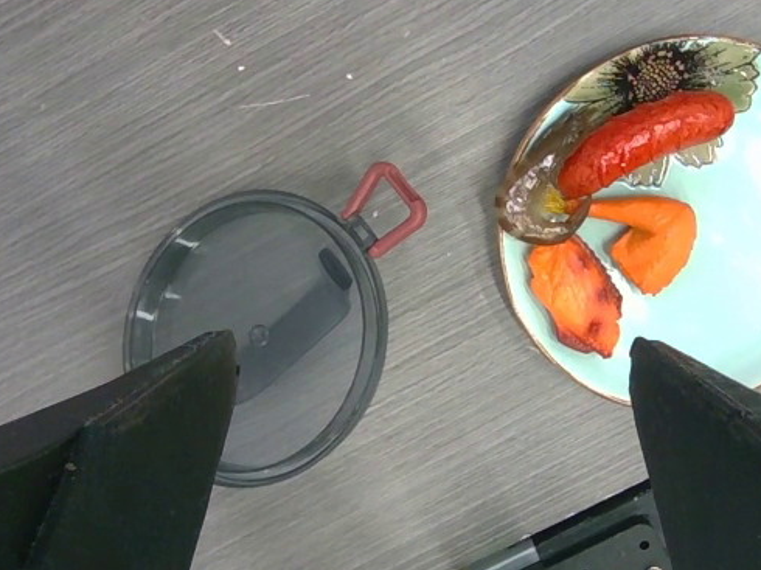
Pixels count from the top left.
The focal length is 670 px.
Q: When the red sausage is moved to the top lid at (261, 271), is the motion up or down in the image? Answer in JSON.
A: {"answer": "down"}
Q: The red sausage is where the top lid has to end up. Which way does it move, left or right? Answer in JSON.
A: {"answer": "right"}
